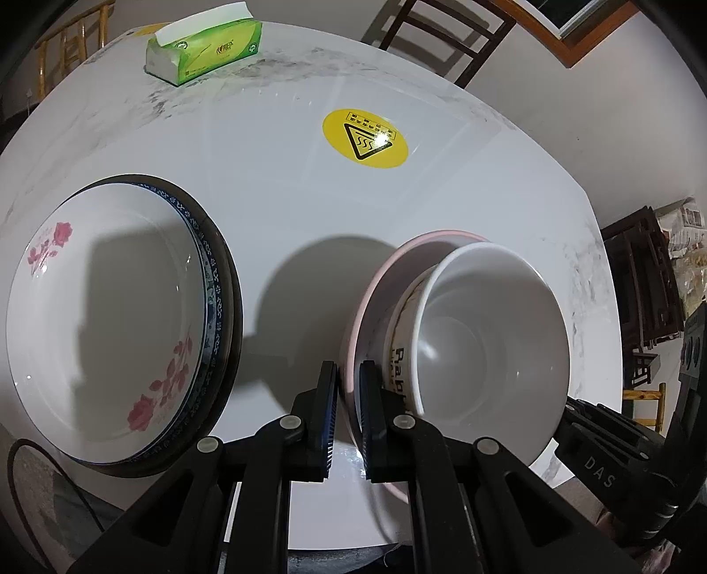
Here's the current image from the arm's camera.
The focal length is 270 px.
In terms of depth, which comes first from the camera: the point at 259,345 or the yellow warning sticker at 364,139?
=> the point at 259,345
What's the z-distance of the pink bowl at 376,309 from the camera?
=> 13.4 centimetres
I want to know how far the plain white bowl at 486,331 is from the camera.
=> 16.0 centimetres
